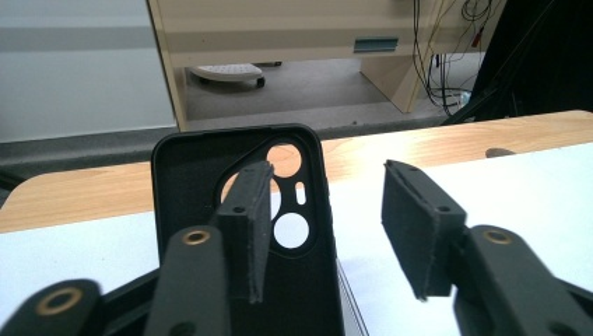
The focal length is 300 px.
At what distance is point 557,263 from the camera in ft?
0.80

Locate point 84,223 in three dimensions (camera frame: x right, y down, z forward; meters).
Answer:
(-0.178, 0.047, 0.252)

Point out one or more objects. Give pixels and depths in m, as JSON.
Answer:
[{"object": "black phone case", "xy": [189, 182], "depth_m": 0.145}]

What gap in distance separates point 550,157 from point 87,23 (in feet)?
4.21

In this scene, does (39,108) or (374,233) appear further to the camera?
(39,108)

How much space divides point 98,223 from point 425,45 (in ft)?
5.09

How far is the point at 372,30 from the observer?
1333 millimetres

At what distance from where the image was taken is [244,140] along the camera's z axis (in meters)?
0.15

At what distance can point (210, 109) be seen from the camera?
1606 mm

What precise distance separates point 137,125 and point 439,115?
153.0 centimetres

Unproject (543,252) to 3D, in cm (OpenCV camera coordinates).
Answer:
(20.6, 7.1, 25.2)

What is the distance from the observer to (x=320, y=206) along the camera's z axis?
14.8 cm

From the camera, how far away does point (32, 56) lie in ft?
3.36

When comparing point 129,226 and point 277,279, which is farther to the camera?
point 129,226

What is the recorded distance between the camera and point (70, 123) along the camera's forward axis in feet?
3.94

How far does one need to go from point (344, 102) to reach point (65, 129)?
1332 mm

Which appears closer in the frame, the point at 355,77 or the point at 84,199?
the point at 84,199

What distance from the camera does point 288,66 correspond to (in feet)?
6.84
